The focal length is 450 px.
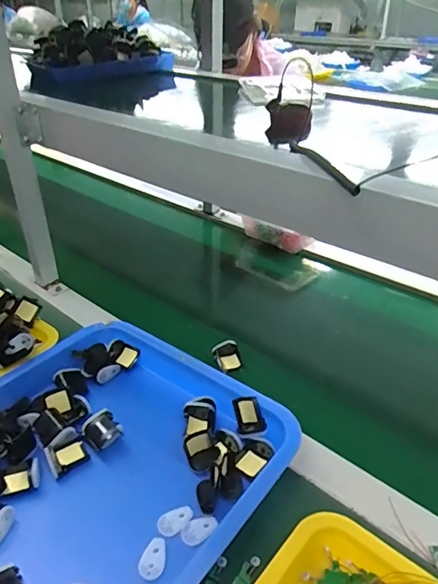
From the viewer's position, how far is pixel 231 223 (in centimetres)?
105.2

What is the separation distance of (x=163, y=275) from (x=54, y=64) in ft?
1.699

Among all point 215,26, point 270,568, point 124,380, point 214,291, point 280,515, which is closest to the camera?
point 270,568

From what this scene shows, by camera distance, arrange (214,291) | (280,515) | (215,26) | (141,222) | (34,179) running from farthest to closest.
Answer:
1. (214,291)
2. (141,222)
3. (215,26)
4. (34,179)
5. (280,515)

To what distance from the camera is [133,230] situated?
104.4 cm

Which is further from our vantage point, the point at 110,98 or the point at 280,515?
the point at 110,98

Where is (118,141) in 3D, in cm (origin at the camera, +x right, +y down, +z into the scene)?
(-18.4, -27.5, 82.8)

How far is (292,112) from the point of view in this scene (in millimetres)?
571

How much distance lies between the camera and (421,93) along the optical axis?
7.953ft

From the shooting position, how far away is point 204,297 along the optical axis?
3.872 feet

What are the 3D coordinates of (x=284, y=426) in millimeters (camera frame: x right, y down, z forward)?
(71, 144, 489)

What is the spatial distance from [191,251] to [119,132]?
40.4 cm

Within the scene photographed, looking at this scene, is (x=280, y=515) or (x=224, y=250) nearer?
(x=280, y=515)

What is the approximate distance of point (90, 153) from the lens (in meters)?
0.818

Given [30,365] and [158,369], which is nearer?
[30,365]

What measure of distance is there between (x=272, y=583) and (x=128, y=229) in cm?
80.3

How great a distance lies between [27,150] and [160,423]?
17.13 inches

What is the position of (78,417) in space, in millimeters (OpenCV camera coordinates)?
(-167, 149, 539)

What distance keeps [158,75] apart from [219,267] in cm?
45.7

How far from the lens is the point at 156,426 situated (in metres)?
0.634

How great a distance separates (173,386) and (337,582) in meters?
0.331

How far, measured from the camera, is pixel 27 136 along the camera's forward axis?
0.653 metres

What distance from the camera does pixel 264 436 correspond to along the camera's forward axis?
0.506 metres
